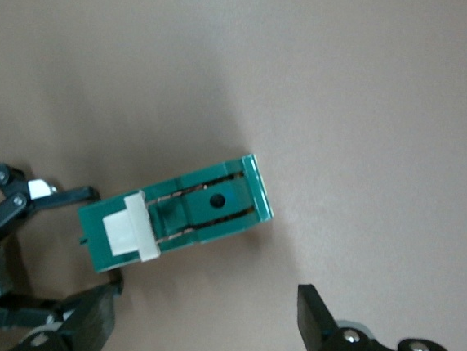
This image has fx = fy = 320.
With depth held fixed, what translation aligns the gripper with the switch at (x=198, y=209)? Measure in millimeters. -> left: 4 mm; up: 41 mm
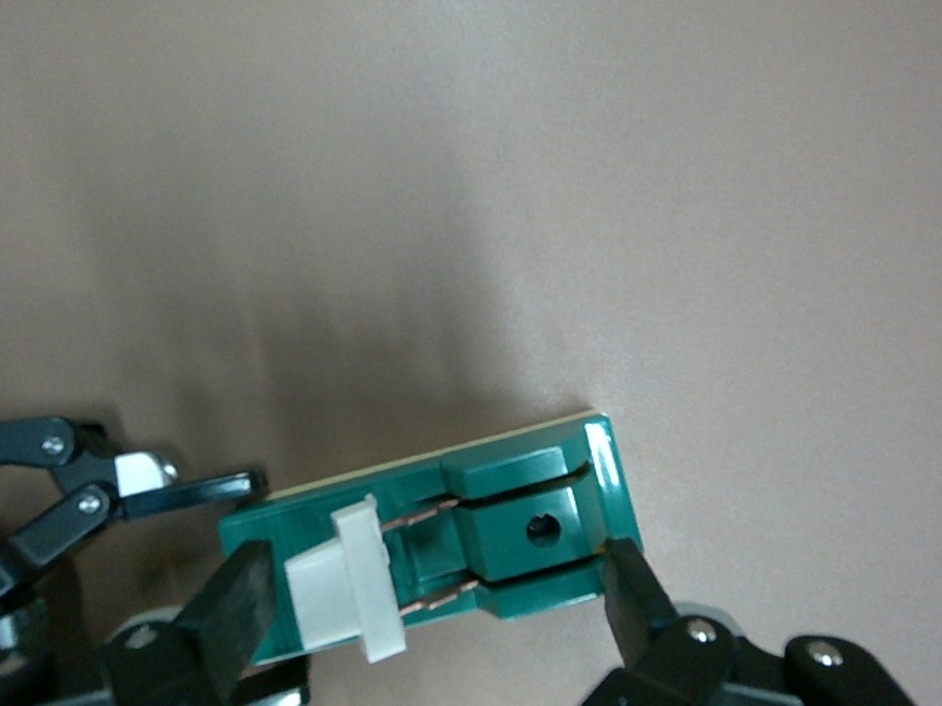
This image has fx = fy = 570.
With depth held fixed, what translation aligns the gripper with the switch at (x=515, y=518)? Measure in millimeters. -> right: 21 mm; up: 19 mm
